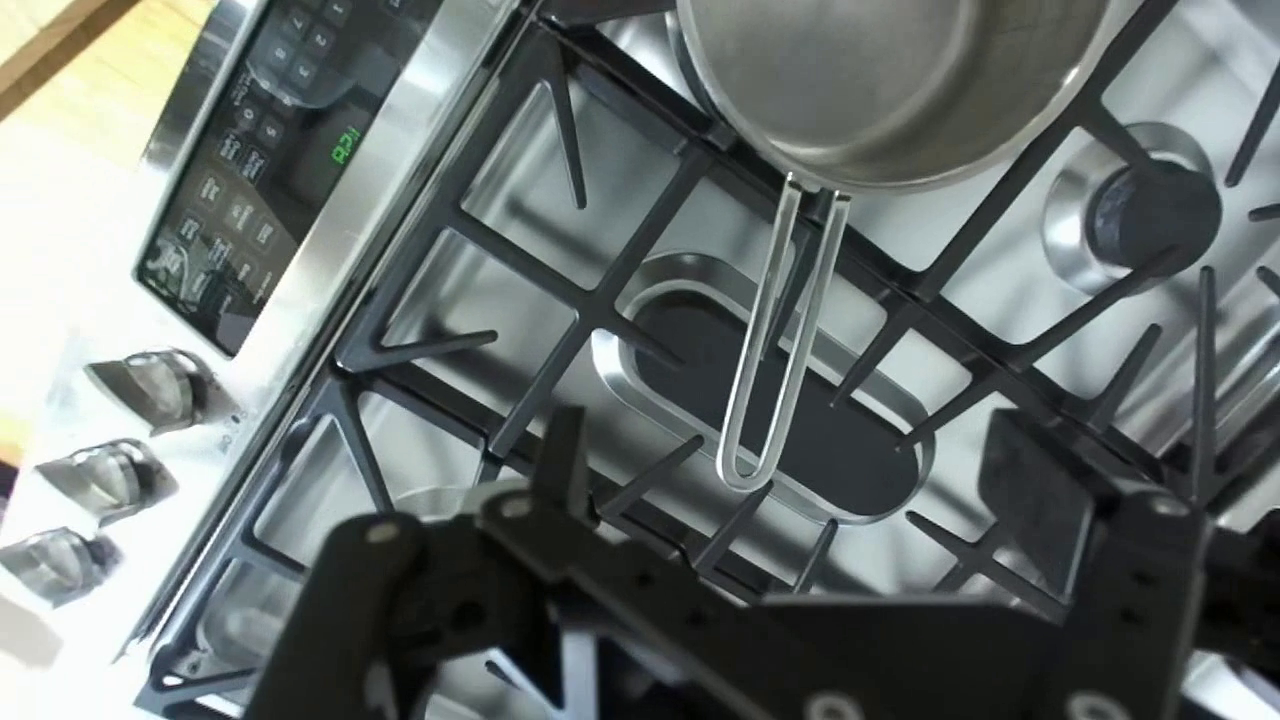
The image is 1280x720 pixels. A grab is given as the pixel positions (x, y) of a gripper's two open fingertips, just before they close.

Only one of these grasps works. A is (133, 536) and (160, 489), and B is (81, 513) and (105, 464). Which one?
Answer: B

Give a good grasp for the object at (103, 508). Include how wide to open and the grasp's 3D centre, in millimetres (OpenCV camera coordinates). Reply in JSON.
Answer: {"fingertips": [[21, 457], [149, 521]], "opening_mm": 76, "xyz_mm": [-329, 75, 433]}

